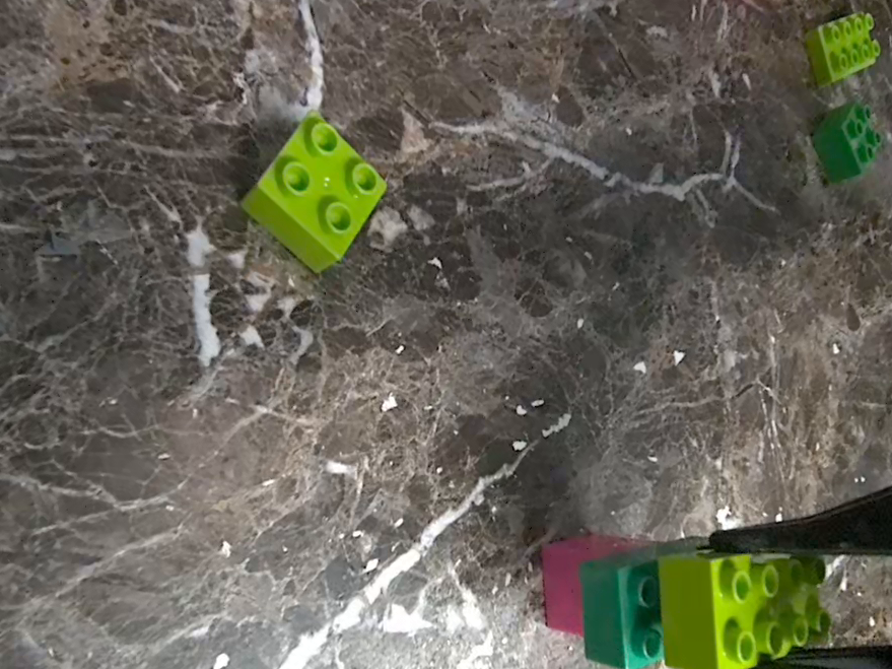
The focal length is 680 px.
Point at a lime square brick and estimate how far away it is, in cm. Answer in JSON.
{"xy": [313, 199], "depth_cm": 20.9}
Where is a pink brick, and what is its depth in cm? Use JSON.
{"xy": [556, 566], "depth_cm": 26.9}
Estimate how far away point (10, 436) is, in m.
0.18
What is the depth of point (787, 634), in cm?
21.0
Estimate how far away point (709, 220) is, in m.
0.35
